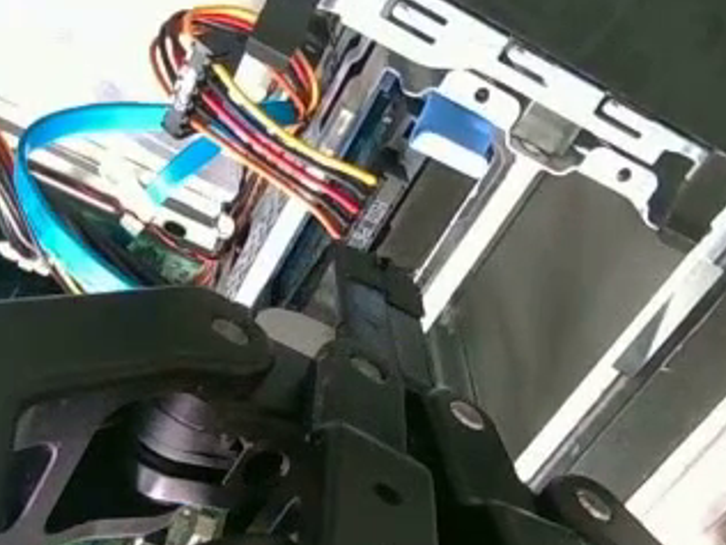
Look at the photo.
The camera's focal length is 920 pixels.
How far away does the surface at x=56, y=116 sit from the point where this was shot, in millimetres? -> Estimated at 217 mm.
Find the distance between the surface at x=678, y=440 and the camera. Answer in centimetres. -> About 21.4 cm from the camera.
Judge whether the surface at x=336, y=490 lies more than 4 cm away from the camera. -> yep
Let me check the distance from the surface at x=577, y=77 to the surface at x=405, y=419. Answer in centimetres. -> 9.1 cm or so.
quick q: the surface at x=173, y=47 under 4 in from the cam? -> nope
